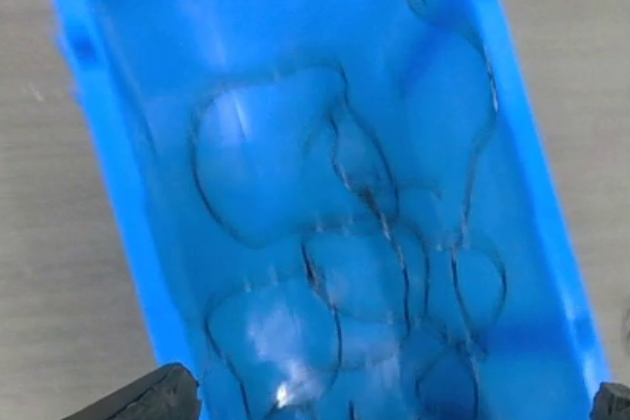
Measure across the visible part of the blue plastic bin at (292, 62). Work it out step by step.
Physical size ≈ 14.8 cm
Opposite edges: (133, 271), (540, 151)
Size in the image = sqrt((540 - 133)^2 + (271 - 151)^2) = 424 px
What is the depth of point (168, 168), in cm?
32.7
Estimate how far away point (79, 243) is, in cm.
31.8
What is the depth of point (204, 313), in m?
0.326
